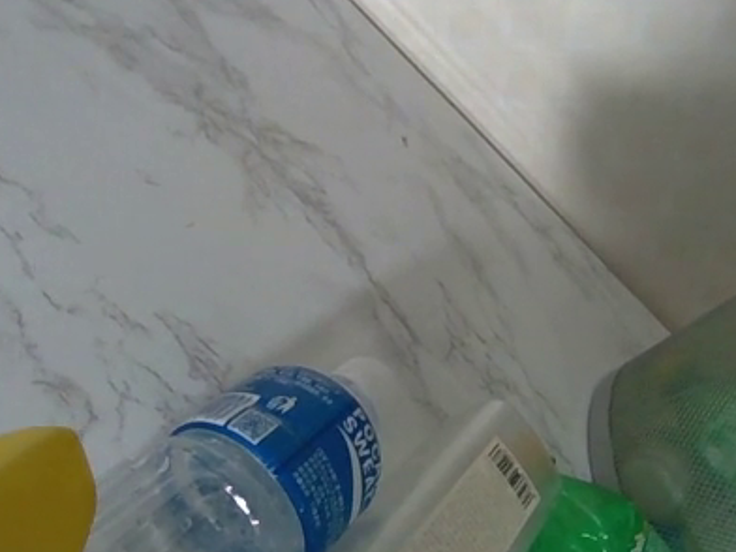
Counting only the direction the gripper points, the blue-labelled bottle at column 276, row 453 is ahead of the jaw tips by 0.09 metres.
Measured against the claw, the blue-labelled bottle at column 276, row 453 lies left.
